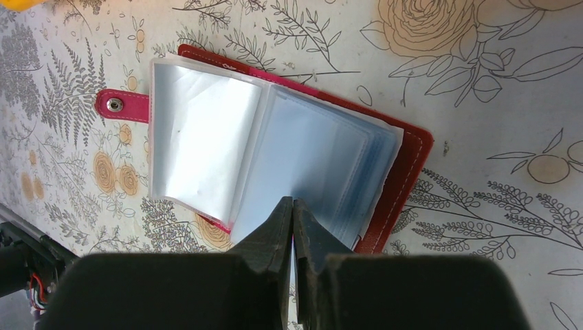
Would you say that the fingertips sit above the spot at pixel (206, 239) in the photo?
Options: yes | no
yes
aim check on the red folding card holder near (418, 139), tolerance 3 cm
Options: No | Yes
No
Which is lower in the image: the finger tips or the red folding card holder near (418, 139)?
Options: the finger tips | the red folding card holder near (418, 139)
the finger tips
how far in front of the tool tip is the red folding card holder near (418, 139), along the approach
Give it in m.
0.009 m
